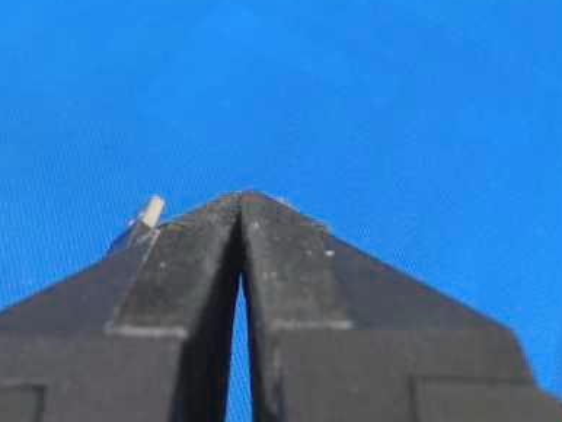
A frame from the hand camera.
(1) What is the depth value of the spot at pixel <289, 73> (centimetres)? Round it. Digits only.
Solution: 33
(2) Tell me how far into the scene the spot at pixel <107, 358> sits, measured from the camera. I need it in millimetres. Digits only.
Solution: 87
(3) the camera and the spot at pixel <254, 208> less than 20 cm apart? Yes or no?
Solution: Yes
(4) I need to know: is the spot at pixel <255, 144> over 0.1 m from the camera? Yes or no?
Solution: Yes
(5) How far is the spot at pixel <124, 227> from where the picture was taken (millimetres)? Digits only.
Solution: 272
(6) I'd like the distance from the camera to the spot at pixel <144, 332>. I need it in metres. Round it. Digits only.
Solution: 0.09
